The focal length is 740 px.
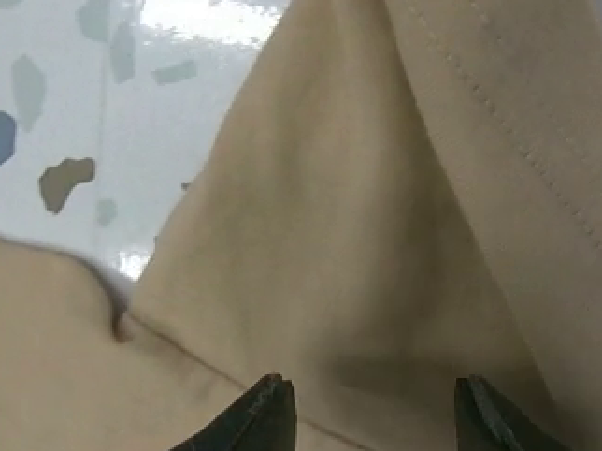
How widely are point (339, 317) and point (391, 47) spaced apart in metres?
0.054

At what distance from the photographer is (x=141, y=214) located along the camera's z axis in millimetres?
178

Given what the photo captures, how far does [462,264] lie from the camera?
14.2cm

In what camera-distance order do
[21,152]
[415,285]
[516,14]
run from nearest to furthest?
[516,14], [415,285], [21,152]

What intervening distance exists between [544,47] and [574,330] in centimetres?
4.9

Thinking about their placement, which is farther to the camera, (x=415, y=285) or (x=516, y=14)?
(x=415, y=285)

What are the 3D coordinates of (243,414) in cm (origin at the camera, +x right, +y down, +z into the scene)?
(-0.9, 3.0, 11.6)

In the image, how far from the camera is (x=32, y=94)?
7.24 inches

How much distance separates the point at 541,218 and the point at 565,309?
0.69 inches

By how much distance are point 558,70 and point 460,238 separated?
0.119 feet

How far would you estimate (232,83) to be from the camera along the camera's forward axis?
0.162 metres

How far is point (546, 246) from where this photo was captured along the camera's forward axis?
0.414ft

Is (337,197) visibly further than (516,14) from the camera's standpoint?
Yes

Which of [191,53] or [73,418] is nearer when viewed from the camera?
[191,53]

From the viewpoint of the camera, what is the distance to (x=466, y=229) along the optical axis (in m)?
0.139

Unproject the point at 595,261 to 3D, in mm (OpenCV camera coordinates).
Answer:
(51, 6, 124)

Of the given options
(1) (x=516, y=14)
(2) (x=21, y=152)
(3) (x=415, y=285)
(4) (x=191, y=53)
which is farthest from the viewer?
(2) (x=21, y=152)

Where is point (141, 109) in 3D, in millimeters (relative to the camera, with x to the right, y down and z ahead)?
(-35, -25, 172)

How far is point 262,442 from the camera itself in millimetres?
107

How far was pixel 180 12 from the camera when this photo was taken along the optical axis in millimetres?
164

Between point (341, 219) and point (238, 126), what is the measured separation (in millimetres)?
29

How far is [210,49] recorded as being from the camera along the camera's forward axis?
0.162 m
